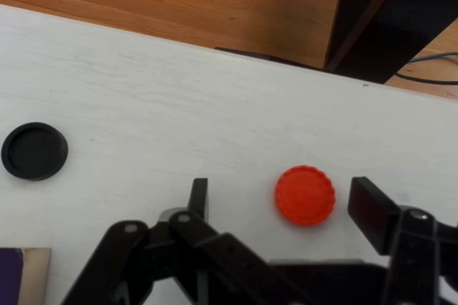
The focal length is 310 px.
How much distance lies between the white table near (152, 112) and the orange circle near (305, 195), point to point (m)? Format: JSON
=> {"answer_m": 0.098}
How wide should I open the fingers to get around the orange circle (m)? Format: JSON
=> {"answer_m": 0.033}
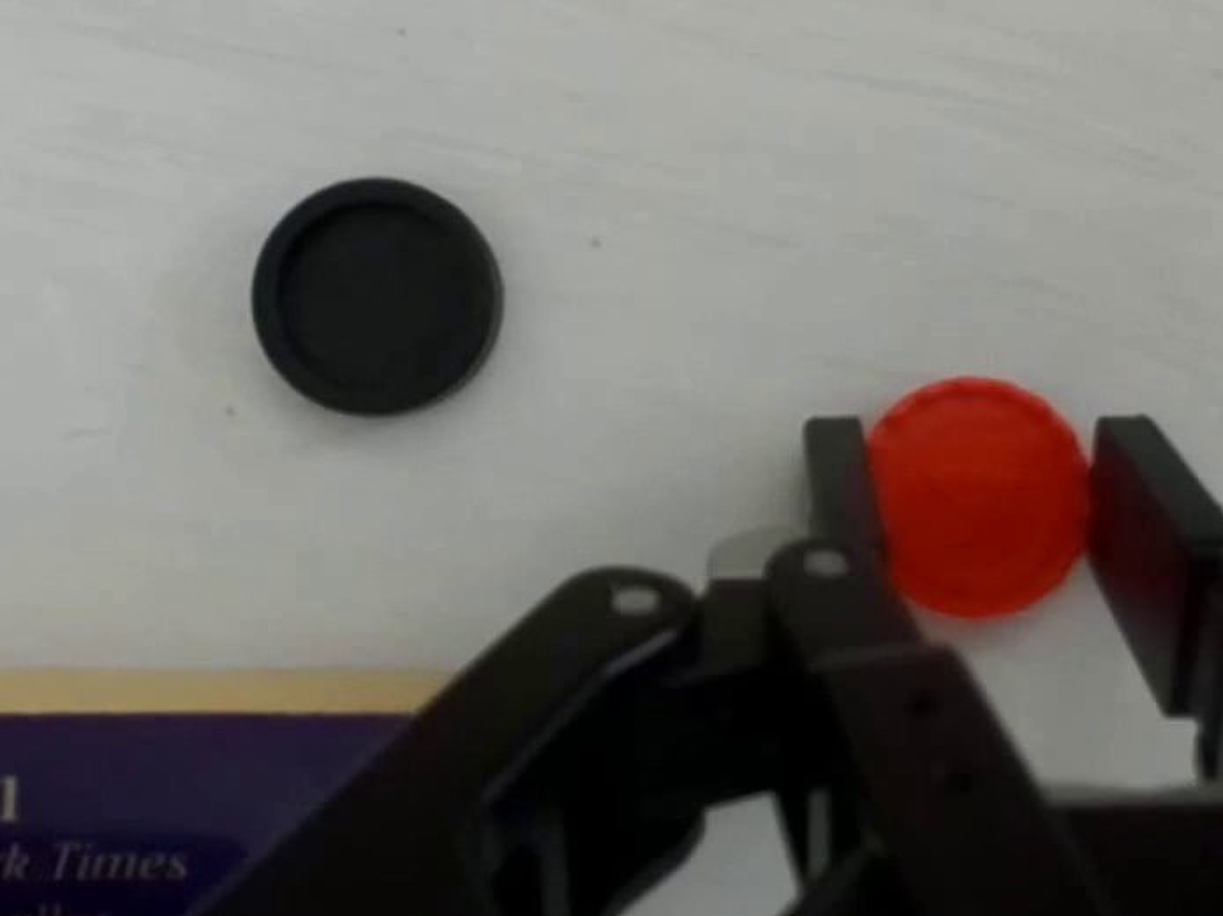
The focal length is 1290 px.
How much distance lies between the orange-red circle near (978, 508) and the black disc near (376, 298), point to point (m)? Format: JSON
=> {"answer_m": 0.083}
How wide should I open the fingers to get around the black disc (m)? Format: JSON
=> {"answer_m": 0.032}
